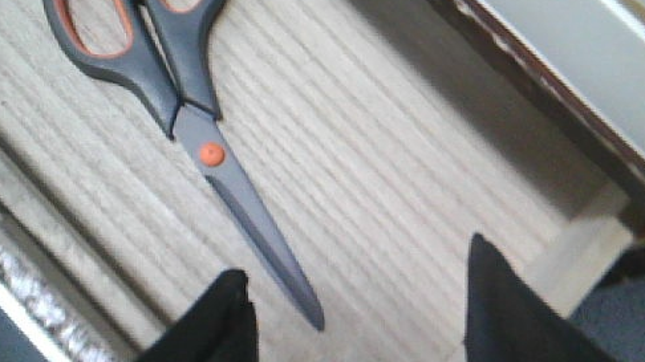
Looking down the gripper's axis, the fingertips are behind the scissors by 0.152 meters.
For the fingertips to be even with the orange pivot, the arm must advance 0.136 meters.
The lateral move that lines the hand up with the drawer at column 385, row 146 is 0.009 meters to the right.
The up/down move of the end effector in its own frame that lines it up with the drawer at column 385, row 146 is 0.030 meters down.
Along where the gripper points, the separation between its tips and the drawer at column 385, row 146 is 0.156 meters.
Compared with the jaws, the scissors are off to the left.
